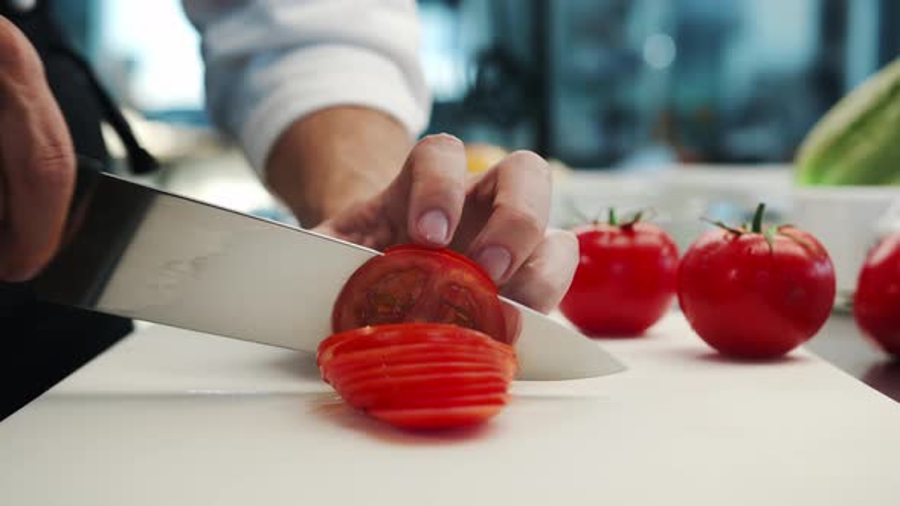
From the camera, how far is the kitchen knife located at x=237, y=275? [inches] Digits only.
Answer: 22.2
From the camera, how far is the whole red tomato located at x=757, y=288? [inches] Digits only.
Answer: 23.2
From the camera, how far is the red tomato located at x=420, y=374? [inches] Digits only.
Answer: 18.9
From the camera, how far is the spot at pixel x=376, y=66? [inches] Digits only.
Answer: 29.3
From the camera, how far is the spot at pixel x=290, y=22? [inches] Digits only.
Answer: 28.7
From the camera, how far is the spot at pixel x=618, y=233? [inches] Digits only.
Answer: 26.3
